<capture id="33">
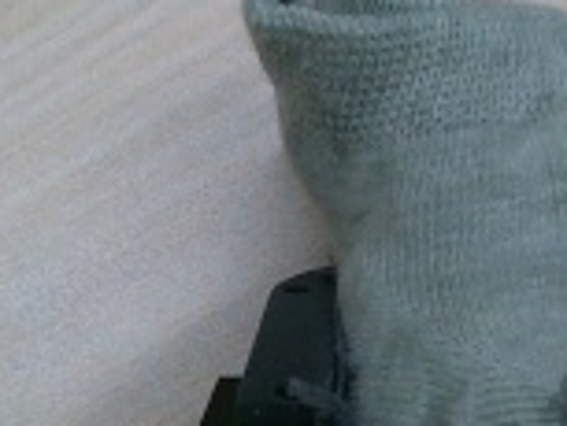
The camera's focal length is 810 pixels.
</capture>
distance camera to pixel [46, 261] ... 4.9 inches.
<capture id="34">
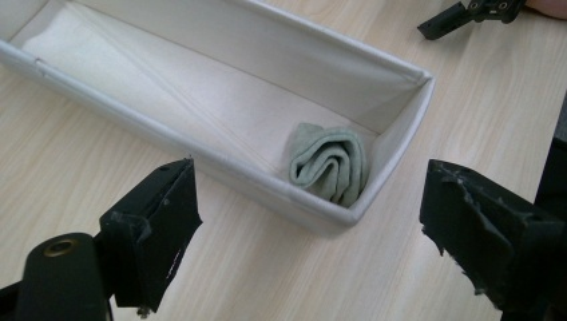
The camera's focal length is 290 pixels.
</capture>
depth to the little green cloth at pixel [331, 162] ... 6.6 inches.
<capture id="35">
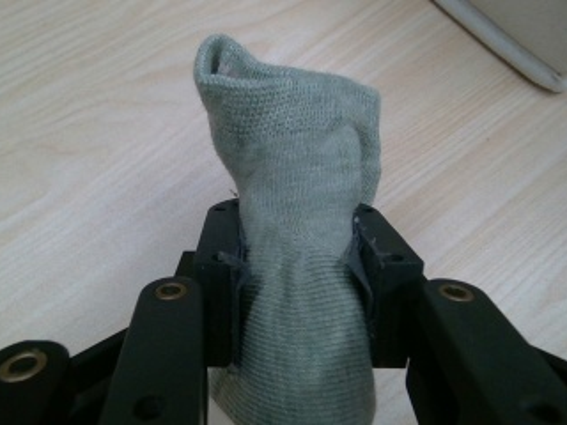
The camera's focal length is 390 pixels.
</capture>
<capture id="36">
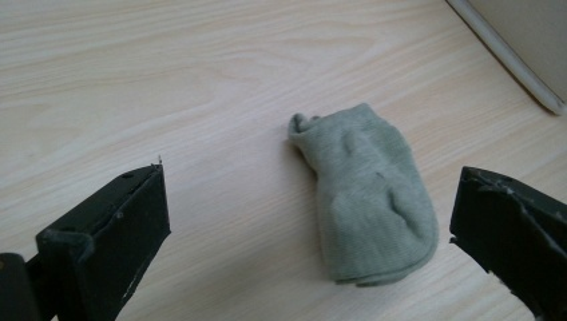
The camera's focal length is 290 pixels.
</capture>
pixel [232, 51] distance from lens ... 7.5 inches.
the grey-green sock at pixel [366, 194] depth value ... 4.8 inches.
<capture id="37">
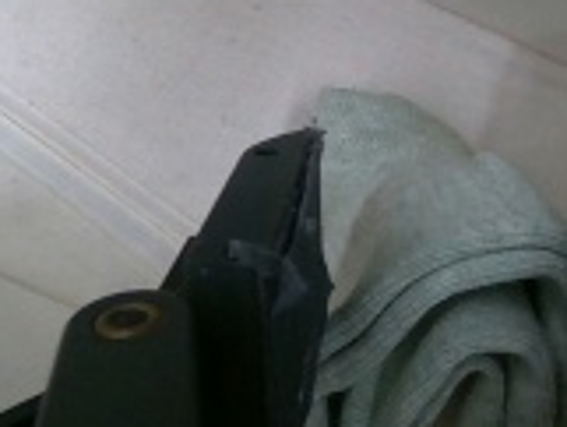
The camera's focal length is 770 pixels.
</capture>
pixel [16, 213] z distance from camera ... 7.5 inches.
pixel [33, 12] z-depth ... 7.6 inches.
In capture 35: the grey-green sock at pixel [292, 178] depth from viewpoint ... 3.8 inches.
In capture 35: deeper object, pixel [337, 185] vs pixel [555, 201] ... Pixel [555, 201].
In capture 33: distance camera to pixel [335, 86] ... 3.7 inches.
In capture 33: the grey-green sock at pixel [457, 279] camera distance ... 3.6 inches.
